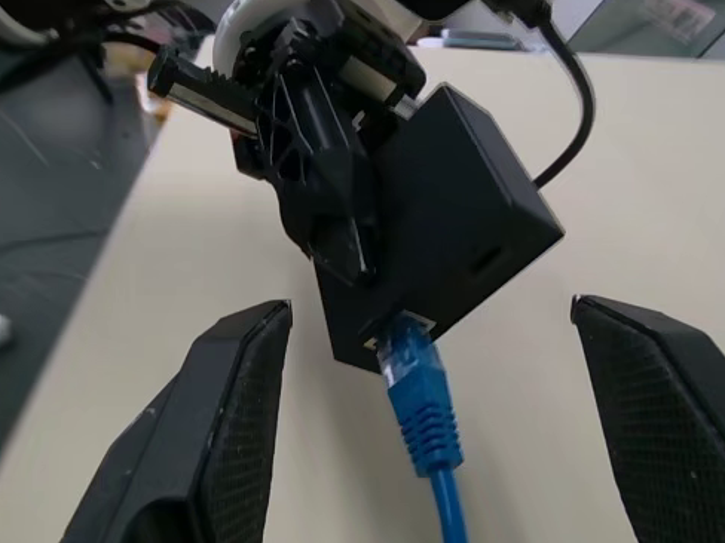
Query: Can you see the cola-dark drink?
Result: No.
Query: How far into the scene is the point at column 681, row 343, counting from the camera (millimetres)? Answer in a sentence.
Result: Measured from the camera, the point at column 681, row 343 is 75 mm away.
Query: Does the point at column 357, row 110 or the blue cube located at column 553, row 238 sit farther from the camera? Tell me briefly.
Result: This photo doesn't show any blue cube.
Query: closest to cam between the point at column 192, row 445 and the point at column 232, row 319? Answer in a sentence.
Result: In the comparison between the point at column 192, row 445 and the point at column 232, row 319, the closer to the camera is the point at column 192, row 445.
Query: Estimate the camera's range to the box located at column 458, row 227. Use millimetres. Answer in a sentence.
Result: From where the picture was taken, the box located at column 458, row 227 is about 128 mm away.
